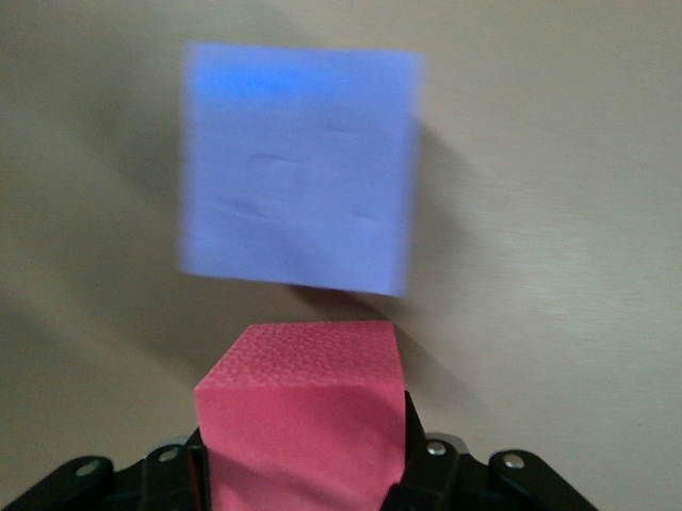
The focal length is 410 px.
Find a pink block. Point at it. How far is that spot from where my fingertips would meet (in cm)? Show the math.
Where the fingertips would meet: pixel (316, 407), depth ≈ 16.4 cm
Pink block: pixel (302, 404), depth ≈ 11.2 cm
Ahead = object depth − fingertip depth = 11.2 − 16.4 = -5.2 cm
Right of the fingertips ≈ 0.0 cm
Down from the fingertips ≈ -2.0 cm
Distance = √(ahead² + right² + down²) = √((-5.2)² + 0.0² + (-2.0)²) = 5.6 cm
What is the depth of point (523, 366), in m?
0.167
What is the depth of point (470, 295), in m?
0.166
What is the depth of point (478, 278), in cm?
16.4
